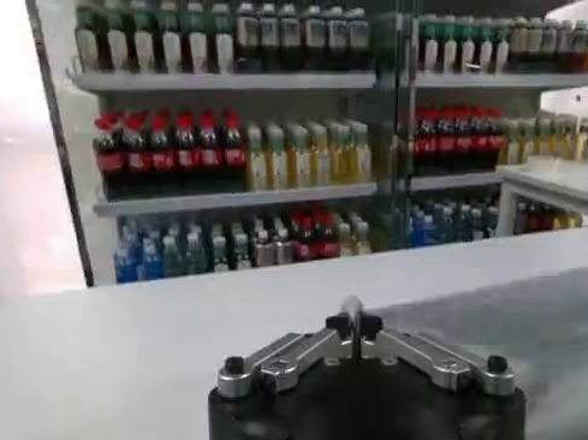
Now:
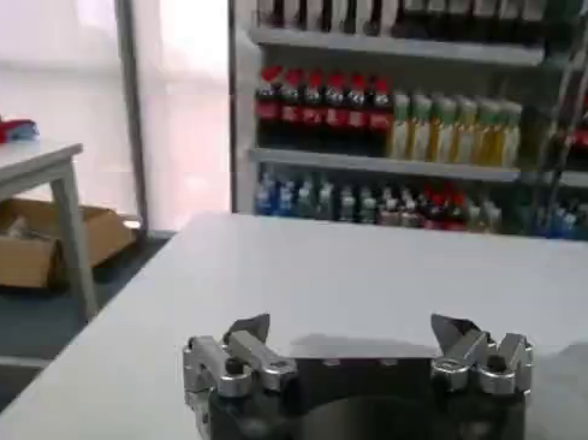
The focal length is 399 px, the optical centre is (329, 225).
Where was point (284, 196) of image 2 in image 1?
[147, 248]
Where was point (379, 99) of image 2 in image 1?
[231, 134]
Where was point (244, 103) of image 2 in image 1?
[82, 156]
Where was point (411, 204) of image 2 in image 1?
[284, 232]
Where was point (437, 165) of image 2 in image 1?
[300, 190]
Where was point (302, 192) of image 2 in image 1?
[167, 241]
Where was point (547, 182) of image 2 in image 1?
[401, 189]
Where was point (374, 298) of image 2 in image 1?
[216, 358]
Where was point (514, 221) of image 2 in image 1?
[381, 231]
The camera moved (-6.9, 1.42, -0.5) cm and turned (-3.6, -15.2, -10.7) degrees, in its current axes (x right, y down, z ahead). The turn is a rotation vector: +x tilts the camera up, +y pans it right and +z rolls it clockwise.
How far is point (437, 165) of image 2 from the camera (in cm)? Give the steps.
Match in image 1: (300, 190)
Lens distortion: small
Corrected for the turn = (300, 190) rotated by (3.6, 15.2, 10.7) degrees = (416, 169)
Disparity in x = 416 - 437 = -21 px
Pixels from centre = 416 - 329 = 87 px
Depth = (focal length * move right - pixels from centre * move ahead) / disparity = (399 * (-6.9) - 87 * (-0.5)) / (-21) = (-2753.1 - (-43.5)) / (-21) = -2709.6 / (-21) = 129.0 cm
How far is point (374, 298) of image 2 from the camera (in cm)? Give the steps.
Match in image 1: (216, 358)
Lens distortion: small
Corrected for the turn = (216, 358) rotated by (3.6, 15.2, 10.7) degrees = (306, 313)
Disparity in x = 306 - 374 = -68 px
Pixels from centre = 306 - 329 = -23 px
Depth = (focal length * move right - pixels from centre * move ahead) / disparity = (399 * (-6.9) - (-23) * (-0.5)) / (-68) = (-2753.1 - 11.5) / (-68) = -2764.6 / (-68) = 40.7 cm
